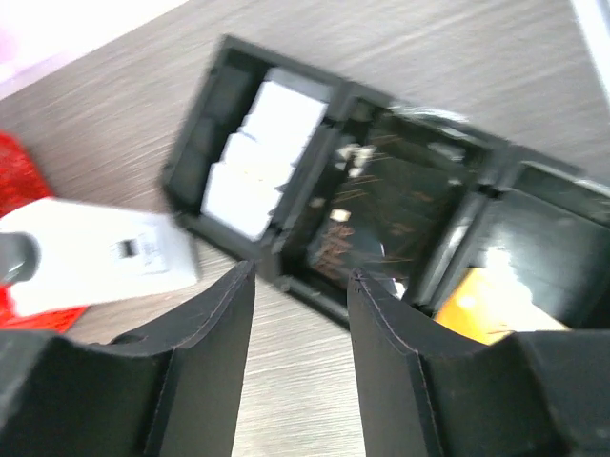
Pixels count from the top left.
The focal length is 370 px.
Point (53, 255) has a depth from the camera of 25 centimetres.
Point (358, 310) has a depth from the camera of 12 centimetres.
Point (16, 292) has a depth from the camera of 25 centimetres.
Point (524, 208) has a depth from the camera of 30 centimetres.
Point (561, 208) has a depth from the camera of 29 centimetres.
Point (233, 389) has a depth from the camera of 11 centimetres.
